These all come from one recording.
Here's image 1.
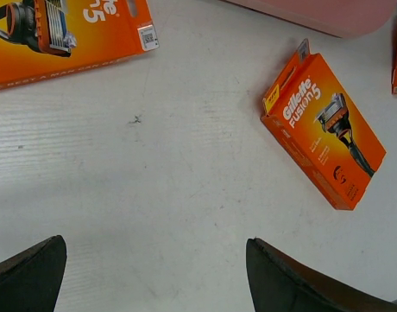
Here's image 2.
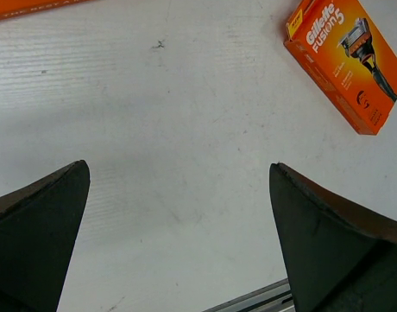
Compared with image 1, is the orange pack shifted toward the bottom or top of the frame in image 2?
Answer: Top.
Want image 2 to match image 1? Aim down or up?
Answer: Up.
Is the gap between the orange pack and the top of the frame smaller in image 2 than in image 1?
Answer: Yes.
